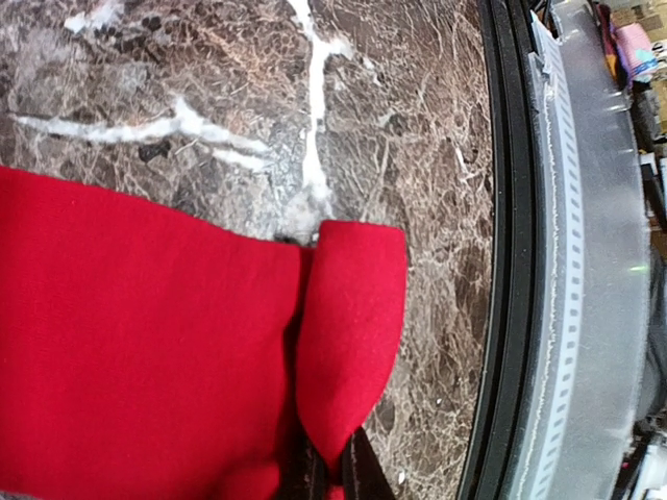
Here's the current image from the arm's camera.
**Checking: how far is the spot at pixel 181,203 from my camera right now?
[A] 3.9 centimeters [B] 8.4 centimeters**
B

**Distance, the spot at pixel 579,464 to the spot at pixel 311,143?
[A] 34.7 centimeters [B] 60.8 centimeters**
A

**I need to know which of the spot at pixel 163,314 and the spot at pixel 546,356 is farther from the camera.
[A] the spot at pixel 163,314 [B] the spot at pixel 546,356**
B

